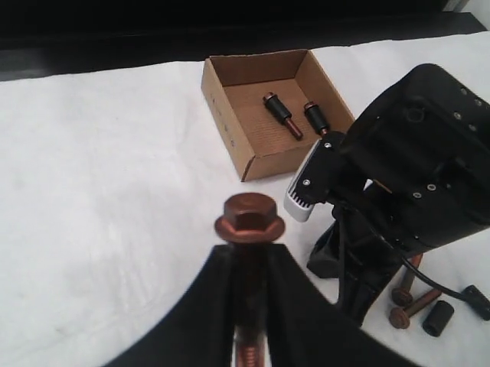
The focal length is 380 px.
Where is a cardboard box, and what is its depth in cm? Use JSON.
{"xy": [230, 115], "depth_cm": 42.0}
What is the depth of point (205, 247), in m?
0.376
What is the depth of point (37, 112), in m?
0.418
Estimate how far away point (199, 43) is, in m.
0.546
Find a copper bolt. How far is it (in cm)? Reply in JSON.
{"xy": [249, 229], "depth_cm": 10.6}
